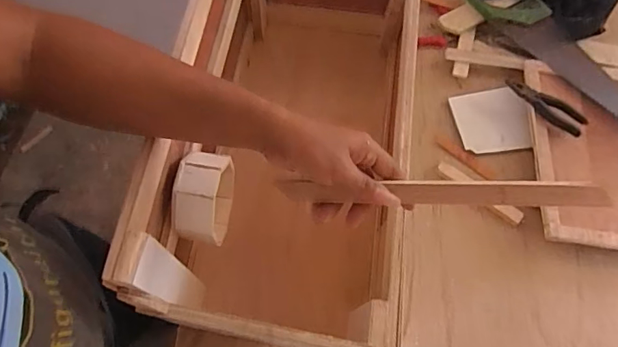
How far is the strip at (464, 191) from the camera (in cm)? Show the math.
Edge pixels: (283, 191), (608, 195)
Real size parallel to the image plane ≈ 31.9 cm
Size in the image = √((608 − 283)² + (195 − 191)²) = 325 px
Focal length ≈ 480 px
Distance from the camera = focal length × real size ÷ size in the image = 480 × 31.9 ÷ 325 = 47.1 cm
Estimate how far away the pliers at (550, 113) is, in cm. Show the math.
Edge pixels: (506, 82), (581, 127)
Real size parallel to the image plane ≈ 15.6 cm
Size in the image = √((581 − 506)² + (127 − 82)²) = 87 px
Distance from the camera = focal length × real size ÷ size in the image = 480 × 15.6 ÷ 87 = 86.1 cm
